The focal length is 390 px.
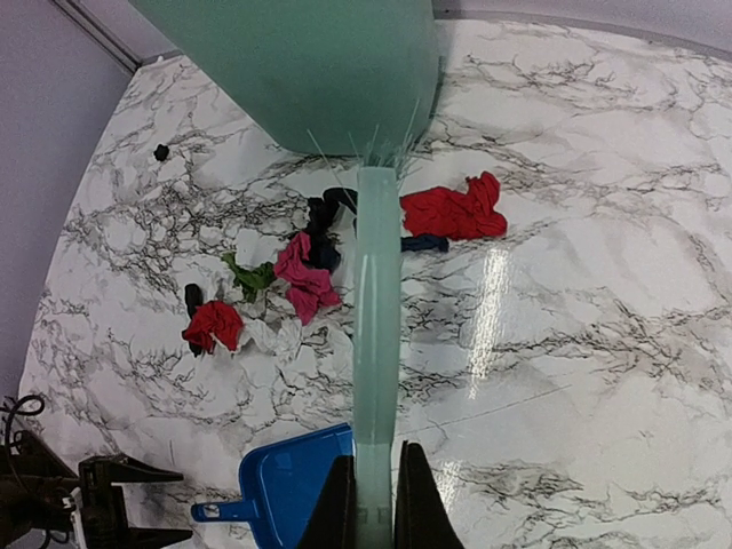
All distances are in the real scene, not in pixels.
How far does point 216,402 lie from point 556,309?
0.331 metres

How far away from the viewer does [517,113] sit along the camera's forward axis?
358 millimetres

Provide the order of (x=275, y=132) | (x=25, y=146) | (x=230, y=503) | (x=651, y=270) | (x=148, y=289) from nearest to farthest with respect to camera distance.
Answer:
1. (x=651, y=270)
2. (x=230, y=503)
3. (x=275, y=132)
4. (x=148, y=289)
5. (x=25, y=146)

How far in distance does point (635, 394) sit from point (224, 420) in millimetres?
376

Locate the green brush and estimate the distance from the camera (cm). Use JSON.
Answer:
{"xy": [374, 343], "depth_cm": 7.8}

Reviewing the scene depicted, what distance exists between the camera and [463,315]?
320 millimetres

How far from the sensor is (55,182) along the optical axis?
0.588m

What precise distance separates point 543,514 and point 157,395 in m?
0.408

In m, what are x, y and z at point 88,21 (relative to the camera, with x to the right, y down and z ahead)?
(-0.529, -0.493, 0.544)

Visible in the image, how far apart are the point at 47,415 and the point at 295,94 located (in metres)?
0.595

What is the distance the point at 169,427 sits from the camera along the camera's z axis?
0.379 m

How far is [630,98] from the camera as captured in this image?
321mm

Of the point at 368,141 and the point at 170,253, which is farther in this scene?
the point at 170,253

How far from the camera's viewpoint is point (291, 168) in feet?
1.390

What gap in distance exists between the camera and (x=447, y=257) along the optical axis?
13.35 inches

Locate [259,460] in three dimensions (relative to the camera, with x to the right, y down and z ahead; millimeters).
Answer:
(-90, 175, 330)

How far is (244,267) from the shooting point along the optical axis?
40.4 cm

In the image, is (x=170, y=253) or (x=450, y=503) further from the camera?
(x=170, y=253)
